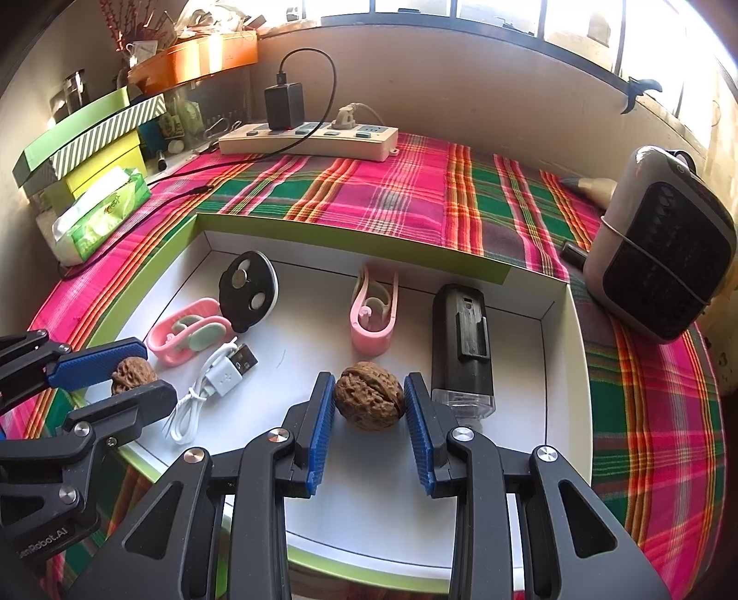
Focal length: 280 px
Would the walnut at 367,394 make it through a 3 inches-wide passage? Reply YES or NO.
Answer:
YES
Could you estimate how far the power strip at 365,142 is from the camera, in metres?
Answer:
0.282
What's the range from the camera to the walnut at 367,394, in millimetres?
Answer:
104
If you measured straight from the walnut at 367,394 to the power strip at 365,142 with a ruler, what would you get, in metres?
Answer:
0.283
